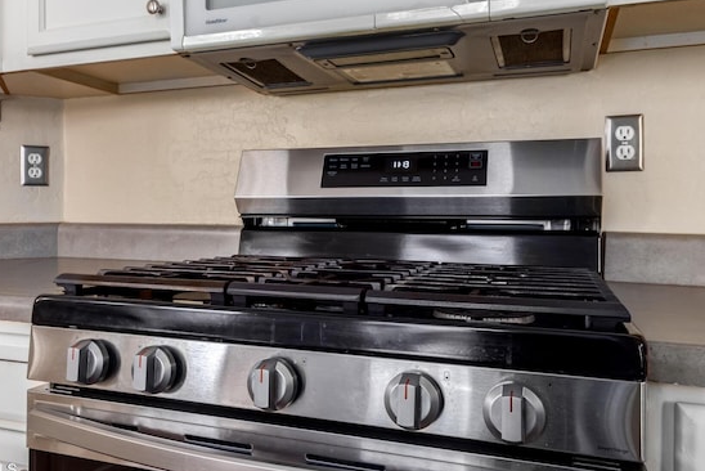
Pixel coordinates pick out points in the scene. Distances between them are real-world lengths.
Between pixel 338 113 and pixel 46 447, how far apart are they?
940 millimetres

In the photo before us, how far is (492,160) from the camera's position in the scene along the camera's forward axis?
1212 millimetres

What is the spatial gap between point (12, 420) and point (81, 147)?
3.12ft

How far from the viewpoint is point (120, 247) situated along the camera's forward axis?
5.33 feet

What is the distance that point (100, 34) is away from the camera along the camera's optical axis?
50.1 inches

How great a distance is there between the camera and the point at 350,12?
1.04m

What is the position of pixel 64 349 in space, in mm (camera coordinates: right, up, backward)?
(-417, -165, -844)

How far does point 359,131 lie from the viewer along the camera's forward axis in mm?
1422

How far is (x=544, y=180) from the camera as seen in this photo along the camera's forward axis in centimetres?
117

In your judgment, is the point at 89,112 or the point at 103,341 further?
the point at 89,112

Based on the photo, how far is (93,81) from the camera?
1537 mm

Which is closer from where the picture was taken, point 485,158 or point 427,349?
point 427,349

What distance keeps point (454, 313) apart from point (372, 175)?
649 mm

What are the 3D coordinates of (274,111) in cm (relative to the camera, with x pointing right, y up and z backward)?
(-20, 32, -150)

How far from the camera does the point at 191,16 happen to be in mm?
1140

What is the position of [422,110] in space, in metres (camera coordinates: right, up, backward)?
(0.16, 0.29, -1.37)

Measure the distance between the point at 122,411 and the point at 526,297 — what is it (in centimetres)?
57

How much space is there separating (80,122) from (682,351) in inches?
64.8

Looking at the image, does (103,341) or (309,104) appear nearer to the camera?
(103,341)

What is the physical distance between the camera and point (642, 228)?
1.22 m

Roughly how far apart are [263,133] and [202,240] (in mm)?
320

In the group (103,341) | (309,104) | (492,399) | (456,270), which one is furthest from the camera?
(309,104)

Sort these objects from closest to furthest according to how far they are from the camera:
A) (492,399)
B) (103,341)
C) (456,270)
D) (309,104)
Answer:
(492,399) < (103,341) < (456,270) < (309,104)
